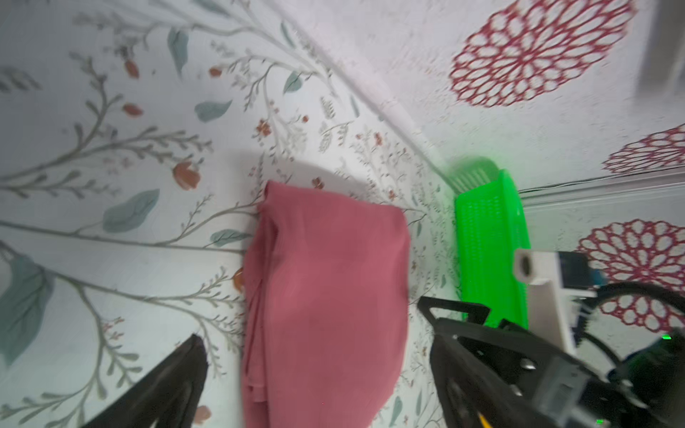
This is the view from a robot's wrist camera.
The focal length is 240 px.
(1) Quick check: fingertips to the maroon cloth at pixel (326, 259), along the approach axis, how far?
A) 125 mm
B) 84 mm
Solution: B
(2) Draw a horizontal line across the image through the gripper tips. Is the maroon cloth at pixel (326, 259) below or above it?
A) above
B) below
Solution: A
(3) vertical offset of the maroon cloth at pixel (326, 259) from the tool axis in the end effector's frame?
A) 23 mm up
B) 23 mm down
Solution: B
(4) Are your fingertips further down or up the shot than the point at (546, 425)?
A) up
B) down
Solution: A
